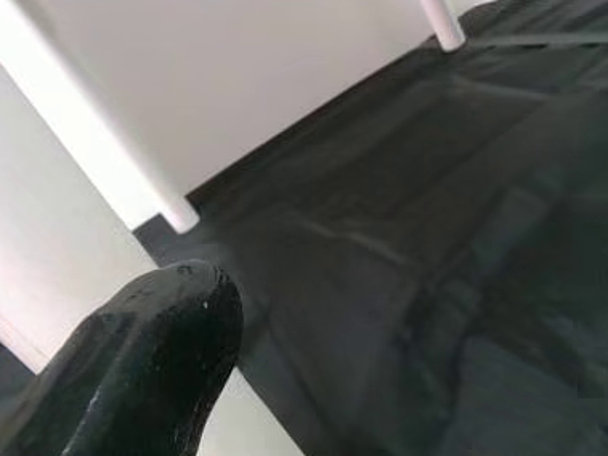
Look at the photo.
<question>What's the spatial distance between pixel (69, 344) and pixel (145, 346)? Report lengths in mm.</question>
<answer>9 mm.</answer>
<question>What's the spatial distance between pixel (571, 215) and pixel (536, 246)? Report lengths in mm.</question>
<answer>25 mm.</answer>
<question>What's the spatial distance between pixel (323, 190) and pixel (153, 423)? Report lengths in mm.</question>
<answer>425 mm.</answer>
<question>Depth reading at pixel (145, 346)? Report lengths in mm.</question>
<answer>75 mm.</answer>
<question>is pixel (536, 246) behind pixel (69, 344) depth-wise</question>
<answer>Yes.</answer>
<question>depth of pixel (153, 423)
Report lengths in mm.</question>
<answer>74 mm.</answer>
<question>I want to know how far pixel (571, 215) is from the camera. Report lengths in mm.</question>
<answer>305 mm.</answer>
